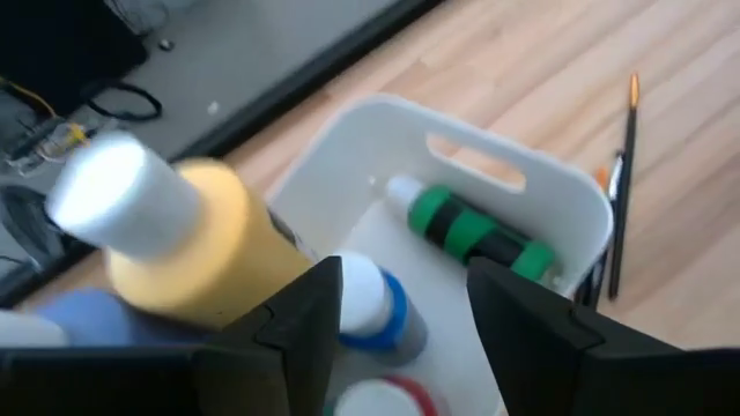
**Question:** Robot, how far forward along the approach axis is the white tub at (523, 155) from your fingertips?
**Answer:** 6.8 cm

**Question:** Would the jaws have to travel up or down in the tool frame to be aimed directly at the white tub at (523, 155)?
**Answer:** up

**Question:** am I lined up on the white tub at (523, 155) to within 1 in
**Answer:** no

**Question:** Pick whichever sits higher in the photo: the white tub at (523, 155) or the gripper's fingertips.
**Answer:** the white tub at (523, 155)

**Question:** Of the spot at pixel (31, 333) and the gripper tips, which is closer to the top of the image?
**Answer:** the gripper tips

